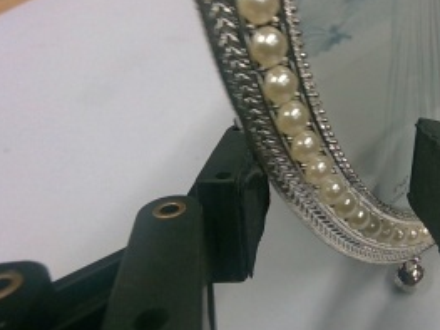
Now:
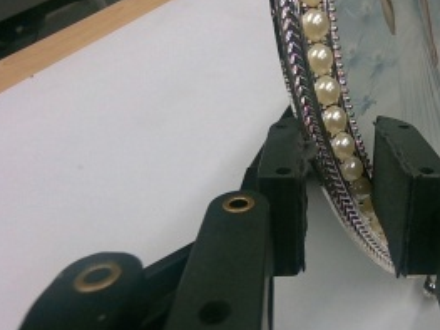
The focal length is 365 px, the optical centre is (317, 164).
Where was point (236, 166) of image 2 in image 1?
[200, 148]
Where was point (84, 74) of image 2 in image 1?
[19, 36]
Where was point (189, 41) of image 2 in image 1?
out of view
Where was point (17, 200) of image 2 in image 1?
out of view
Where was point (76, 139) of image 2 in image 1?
[3, 115]
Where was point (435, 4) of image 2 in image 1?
out of view
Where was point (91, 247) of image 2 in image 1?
[12, 252]
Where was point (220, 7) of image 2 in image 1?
out of view
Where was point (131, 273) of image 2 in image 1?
on the gripper
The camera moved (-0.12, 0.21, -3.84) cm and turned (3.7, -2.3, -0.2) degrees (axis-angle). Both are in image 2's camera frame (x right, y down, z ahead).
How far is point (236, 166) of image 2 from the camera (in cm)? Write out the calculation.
Match in image 1: (200, 148)
Lens distortion: small
Without the rotation = (200, 148) rotated by (-3.7, 2.3, 0.2) degrees = (216, 171)
Shift in x = 216 - 236 = -20 px
Pixels from centre = 216 - 317 = -101 px
Depth = (focal length * move right - pixels from centre * move ahead) / shift = (365 * (-0.12) - (-101) * (-3.84)) / (-20) = (-43.8 - 387.84) / (-20) = -431.64 / (-20) = 21.6 cm
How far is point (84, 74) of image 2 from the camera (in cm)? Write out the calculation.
Match in image 1: (19, 36)
Lens distortion: too large to triangulate
Depth by eye: about 29.8 cm
